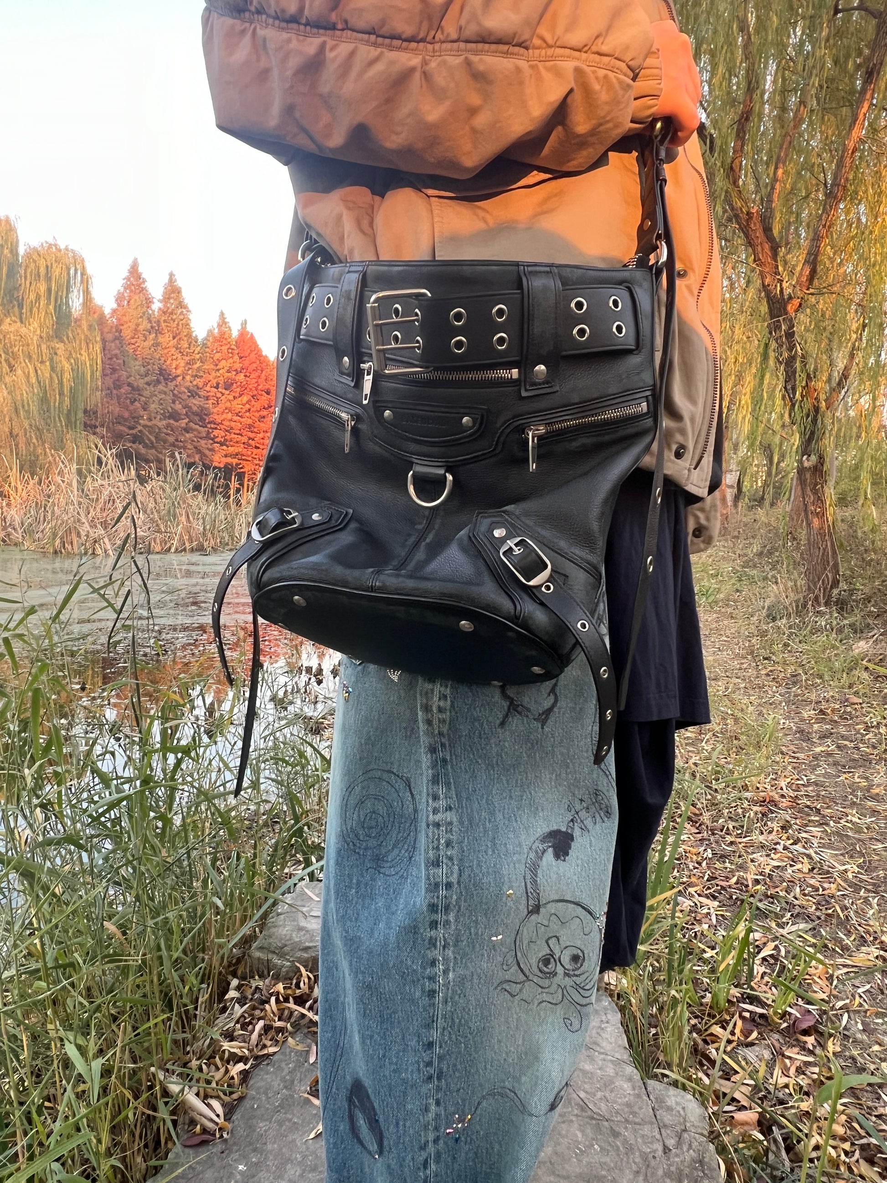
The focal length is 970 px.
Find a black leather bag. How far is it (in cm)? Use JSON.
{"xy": [459, 460], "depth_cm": 76.6}
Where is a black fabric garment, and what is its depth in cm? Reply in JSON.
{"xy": [647, 694], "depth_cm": 87.9}
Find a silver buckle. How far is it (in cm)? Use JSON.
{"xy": [393, 319], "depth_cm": 75.4}
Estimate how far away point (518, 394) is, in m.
0.750
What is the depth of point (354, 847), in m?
0.889
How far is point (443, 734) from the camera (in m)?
0.826
